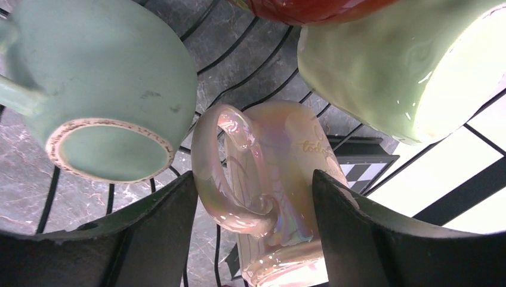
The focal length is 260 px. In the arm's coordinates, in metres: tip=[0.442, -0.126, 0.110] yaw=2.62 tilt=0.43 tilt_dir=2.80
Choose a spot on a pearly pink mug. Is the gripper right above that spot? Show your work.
Pearly pink mug: at (268, 155)
Spot straight below the gripper: (253, 176)
Gap right in the picture ≈ 0.014 m
Gap up in the picture ≈ 0.001 m
Picture right, in the arm's axes = (cos(yaw), sin(yaw)) = (cos(2.62), sin(2.62)) = (-0.867, 0.498)
Picture up, in the arm's axes = (-sin(yaw), cos(yaw)) = (-0.498, -0.867)
Move = gap right * picture right + gap up * picture up = 0.014 * (-0.867, 0.498) + 0.001 * (-0.498, -0.867) = (-0.013, 0.006) m
Goal = tip + move = (0.442, -0.126) + (-0.013, 0.006) = (0.429, -0.120) m
Distance to move = sqrt((-0.013)^2 + 0.006^2) = 0.014 m
Lined up (within 0.02 m)? 0.014 < 0.02, so yes
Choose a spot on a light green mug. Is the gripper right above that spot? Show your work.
Light green mug: at (382, 66)
Spot straight below the gripper: (253, 176)
Gap right in the picture ≈ 0.065 m
Gap up in the picture ≈ 0.057 m
Picture right, in the arm's axes = (cos(yaw), sin(yaw)) = (cos(2.62), sin(2.62)) = (-0.867, 0.498)
Picture up, in the arm's axes = (-sin(yaw), cos(yaw)) = (-0.498, -0.867)
Move = gap right * picture right + gap up * picture up = 0.065 * (-0.867, 0.498) + 0.057 * (-0.498, -0.867) = (-0.085, -0.017) m
Goal = tip + move = (0.442, -0.126) + (-0.085, -0.017) = (0.357, -0.143) m
Distance to move = sqrt((-0.085)^2 + (-0.017)^2) = 0.087 m
Lined up (within 0.02 m)? 0.087 >= 0.02, so no
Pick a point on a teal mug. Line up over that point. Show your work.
Teal mug: at (113, 78)
Spot straight below the gripper: (253, 176)
Gap right in the picture ≈ -0.050 m
Gap up in the picture ≈ 0.066 m
Picture right, in the arm's axes = (cos(yaw), sin(yaw)) = (cos(2.62), sin(2.62)) = (-0.867, 0.498)
Picture up, in the arm's axes = (-sin(yaw), cos(yaw)) = (-0.498, -0.867)
Move = gap right * picture right + gap up * picture up = -0.050 * (-0.867, 0.498) + 0.066 * (-0.498, -0.867) = (0.010, -0.082) m
Goal = tip + move = (0.442, -0.126) + (0.010, -0.082) = (0.452, -0.208) m
Distance to move = sqrt(0.010^2 + (-0.082)^2) = 0.083 m
Lined up before moving (within 0.02 m)? 0.083 >= 0.02, so no
